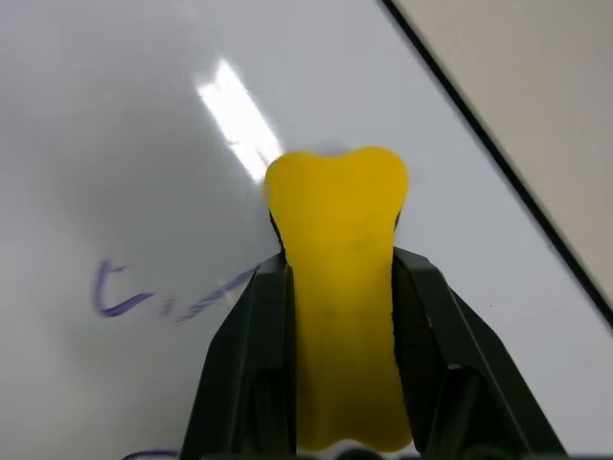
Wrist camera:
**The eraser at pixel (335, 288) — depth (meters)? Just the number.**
0.083

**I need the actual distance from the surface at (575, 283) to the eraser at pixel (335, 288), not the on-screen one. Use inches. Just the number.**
3.3

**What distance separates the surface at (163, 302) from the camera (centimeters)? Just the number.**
10.3

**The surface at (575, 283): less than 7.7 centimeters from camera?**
no

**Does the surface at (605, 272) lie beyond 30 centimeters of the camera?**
no

